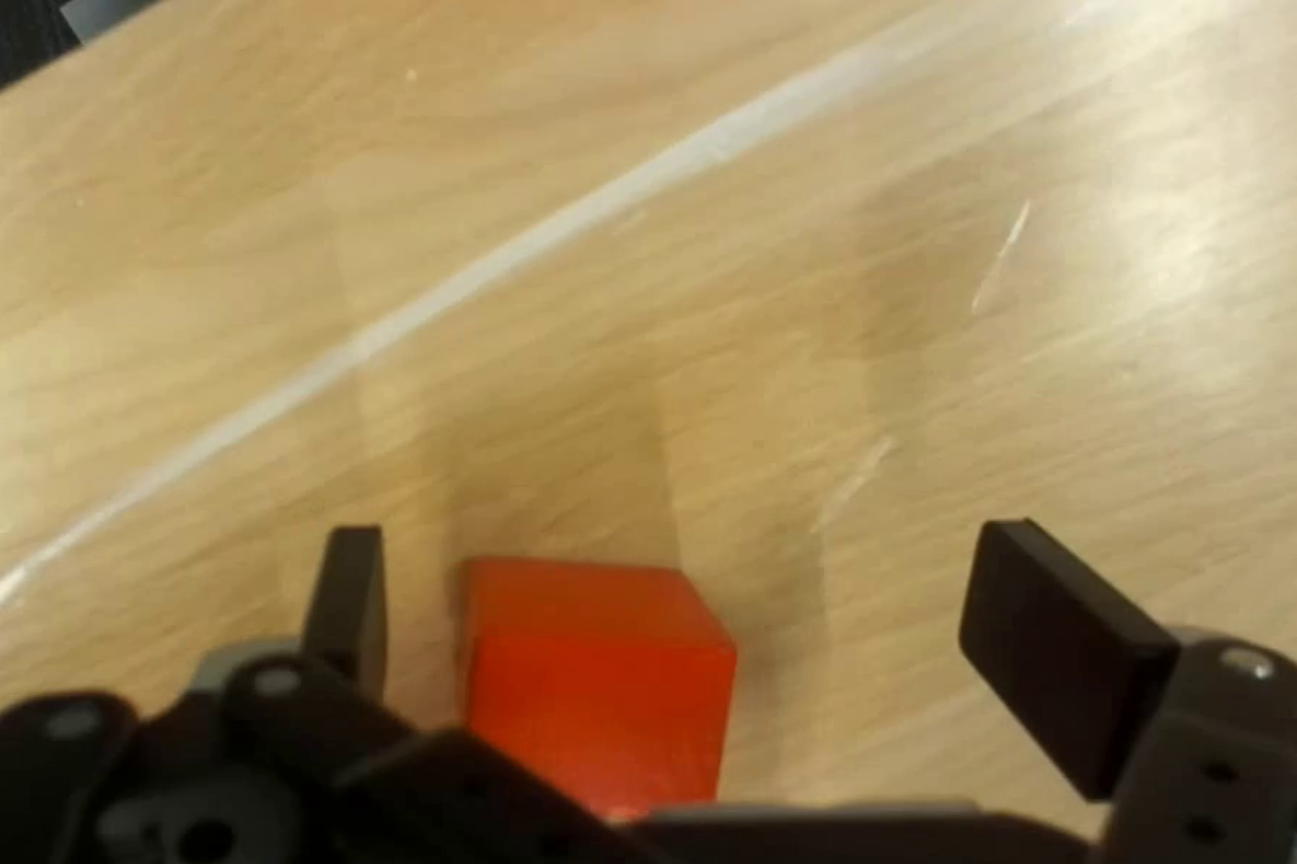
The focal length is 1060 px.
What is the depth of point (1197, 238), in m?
0.171
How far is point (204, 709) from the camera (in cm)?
11.5
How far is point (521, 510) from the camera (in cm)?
17.6
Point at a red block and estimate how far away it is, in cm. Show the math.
Pixel: (597, 638)
Endpoints: (468, 681), (729, 699)
Size in pixels = √((729 - 468)² + (699 - 681)²) = 262 px
Actual size ≈ 3.6 cm
Depth = focal length × actual size / size in pixels = 1060 × 3.6 / 262 = 14.6 cm
